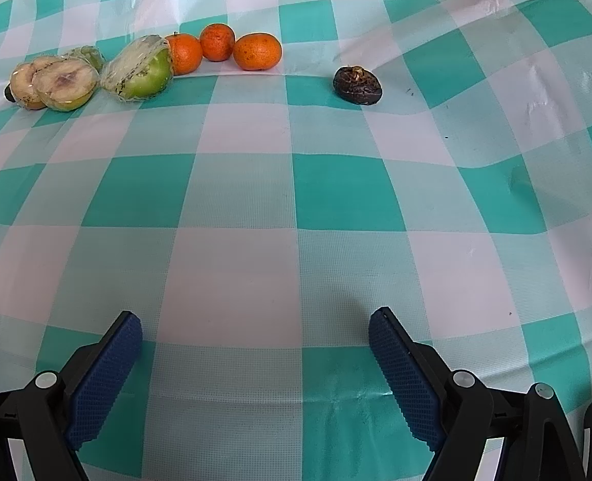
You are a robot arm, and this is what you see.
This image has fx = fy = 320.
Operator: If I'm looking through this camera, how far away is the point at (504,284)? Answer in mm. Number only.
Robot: 142
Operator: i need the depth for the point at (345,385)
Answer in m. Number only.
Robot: 0.110
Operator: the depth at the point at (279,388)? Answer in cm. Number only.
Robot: 10.8
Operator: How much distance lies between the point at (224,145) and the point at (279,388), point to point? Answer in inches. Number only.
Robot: 5.6
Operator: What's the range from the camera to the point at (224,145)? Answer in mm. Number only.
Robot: 184
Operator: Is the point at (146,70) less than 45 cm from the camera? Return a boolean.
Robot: True
